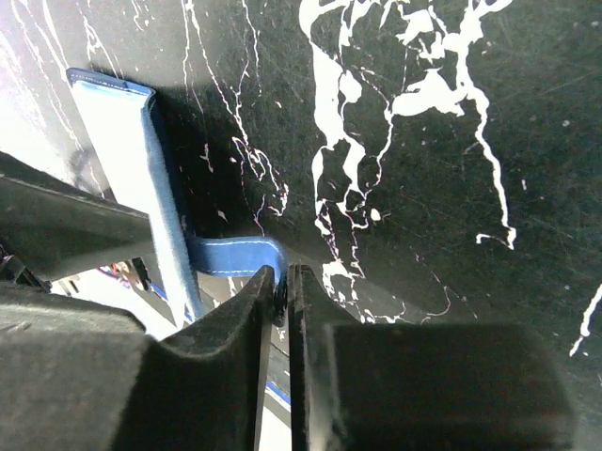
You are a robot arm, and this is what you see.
For this image, determine the depth of point (299,190). Report lengths in millimeters. Just the number.
=> 147
Please report the distance between the lens and point (224,322). Report lengths in millimeters. Just the number.
=> 84
From the camera, how far is point (160,128) (millimeters)? Just the number.
=> 181
